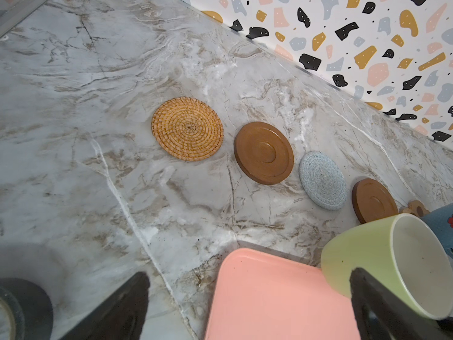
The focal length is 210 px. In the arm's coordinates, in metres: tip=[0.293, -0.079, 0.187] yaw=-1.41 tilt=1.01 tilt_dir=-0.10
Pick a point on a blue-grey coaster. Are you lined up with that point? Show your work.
Blue-grey coaster: pixel (320, 173)
Going straight down, the gripper lands at: (187, 286)
Error right in the picture ~ 0.218 m
Error up in the picture ~ 0.171 m
Picture right, in the arm's axes = (cos(yaw), sin(yaw)) = (cos(-1.41), sin(-1.41)) = (0.160, -0.987)
Picture up, in the arm's axes = (-sin(yaw), cos(yaw)) = (0.987, 0.160)
Move = error right * picture right + error up * picture up = 0.218 * (0.160, -0.987) + 0.171 * (0.987, 0.160) = (0.204, -0.188) m
Goal = tip + move = (0.293, -0.079) + (0.204, -0.188) = (0.497, -0.267) m
Length of the move = sqrt(0.204**2 + (-0.188)**2) = 0.277 m
Lined up (within 0.02 m)? 0.277 >= 0.02, so no
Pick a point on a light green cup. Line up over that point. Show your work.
Light green cup: pixel (376, 242)
Going straight down, the gripper lands at: (187, 286)
Error right in the picture ~ 0.149 m
Error up in the picture ~ 0.032 m
Picture right, in the arm's axes = (cos(yaw), sin(yaw)) = (cos(-1.41), sin(-1.41)) = (0.160, -0.987)
Picture up, in the arm's axes = (-sin(yaw), cos(yaw)) = (0.987, 0.160)
Move = error right * picture right + error up * picture up = 0.149 * (0.160, -0.987) + 0.032 * (0.987, 0.160) = (0.055, -0.142) m
Goal = tip + move = (0.293, -0.079) + (0.055, -0.142) = (0.348, -0.221) m
Length of the move = sqrt(0.055**2 + (-0.142)**2) = 0.152 m
Lined up before moving (within 0.02 m)? 0.152 >= 0.02, so no
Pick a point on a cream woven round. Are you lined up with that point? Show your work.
Cream woven round: pixel (188, 128)
Going straight down, the gripper lands at: (187, 286)
Error right in the picture ~ -0.026 m
Error up in the picture ~ 0.199 m
Picture right, in the arm's axes = (cos(yaw), sin(yaw)) = (cos(-1.41), sin(-1.41)) = (0.160, -0.987)
Picture up, in the arm's axes = (-sin(yaw), cos(yaw)) = (0.987, 0.160)
Move = error right * picture right + error up * picture up = -0.026 * (0.160, -0.987) + 0.199 * (0.987, 0.160) = (0.192, 0.058) m
Goal = tip + move = (0.293, -0.079) + (0.192, 0.058) = (0.485, -0.021) m
Length of the move = sqrt(0.192**2 + 0.058**2) = 0.201 m
Lined up (within 0.02 m)? 0.201 >= 0.02, so no
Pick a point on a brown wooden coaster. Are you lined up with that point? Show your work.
Brown wooden coaster: pixel (265, 157)
Going straight down, the gripper lands at: (187, 286)
Error right in the picture ~ 0.105 m
Error up in the picture ~ 0.177 m
Picture right, in the arm's axes = (cos(yaw), sin(yaw)) = (cos(-1.41), sin(-1.41)) = (0.160, -0.987)
Picture up, in the arm's axes = (-sin(yaw), cos(yaw)) = (0.987, 0.160)
Move = error right * picture right + error up * picture up = 0.105 * (0.160, -0.987) + 0.177 * (0.987, 0.160) = (0.191, -0.075) m
Goal = tip + move = (0.293, -0.079) + (0.191, -0.075) = (0.484, -0.154) m
Length of the move = sqrt(0.191**2 + (-0.075)**2) = 0.205 m
Lined up (within 0.02 m)? 0.205 >= 0.02, so no
